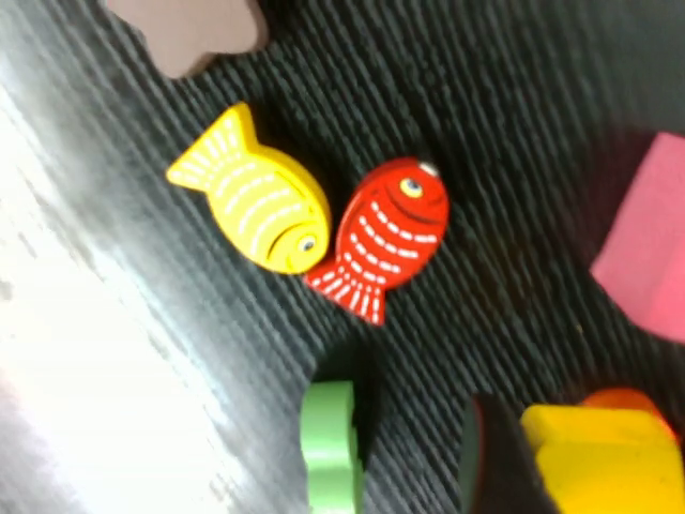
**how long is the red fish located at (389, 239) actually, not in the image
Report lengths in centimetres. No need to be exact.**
4 centimetres.

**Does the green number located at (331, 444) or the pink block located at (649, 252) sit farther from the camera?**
The green number.

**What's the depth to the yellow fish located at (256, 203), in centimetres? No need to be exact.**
15 centimetres.

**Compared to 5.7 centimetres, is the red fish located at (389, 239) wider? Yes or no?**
No.

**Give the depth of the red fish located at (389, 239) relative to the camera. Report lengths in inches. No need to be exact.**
6 inches.

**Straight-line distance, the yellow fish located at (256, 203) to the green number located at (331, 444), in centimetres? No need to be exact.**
7 centimetres.

